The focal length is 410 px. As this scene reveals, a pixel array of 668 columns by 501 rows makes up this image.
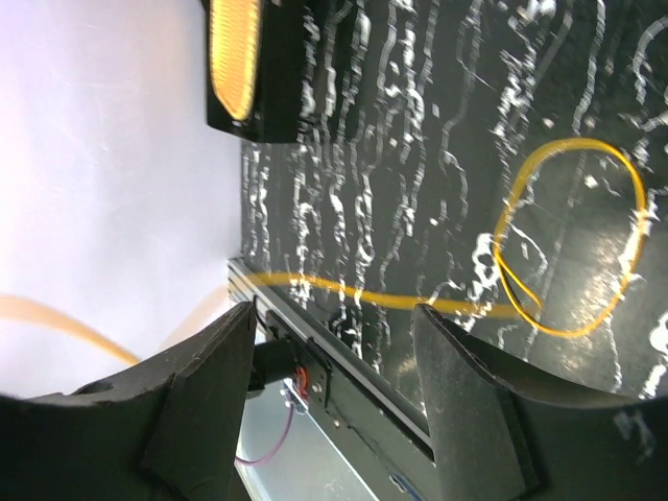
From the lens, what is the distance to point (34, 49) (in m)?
0.580

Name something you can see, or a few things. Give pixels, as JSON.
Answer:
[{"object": "yellow strand", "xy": [365, 295]}]

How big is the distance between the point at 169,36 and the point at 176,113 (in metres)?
0.120

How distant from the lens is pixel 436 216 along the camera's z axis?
1.195 ft

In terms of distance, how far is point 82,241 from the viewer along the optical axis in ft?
2.309

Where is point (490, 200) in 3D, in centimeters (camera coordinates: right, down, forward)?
(11.8, -4.2, 31.6)

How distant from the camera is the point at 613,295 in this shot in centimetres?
25.1

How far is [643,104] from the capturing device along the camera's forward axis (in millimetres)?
224

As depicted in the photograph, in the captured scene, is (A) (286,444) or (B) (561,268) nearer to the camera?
(B) (561,268)

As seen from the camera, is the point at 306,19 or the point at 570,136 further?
the point at 306,19

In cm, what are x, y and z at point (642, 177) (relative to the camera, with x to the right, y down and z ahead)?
(17.3, -4.4, 22.9)

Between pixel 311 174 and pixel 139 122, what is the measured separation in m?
0.353

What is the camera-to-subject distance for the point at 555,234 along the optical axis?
0.905 feet

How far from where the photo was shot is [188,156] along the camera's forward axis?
742mm

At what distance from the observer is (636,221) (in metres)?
0.235

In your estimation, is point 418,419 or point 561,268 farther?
point 418,419

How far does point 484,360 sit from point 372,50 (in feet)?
1.277

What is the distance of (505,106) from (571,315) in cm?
15.4
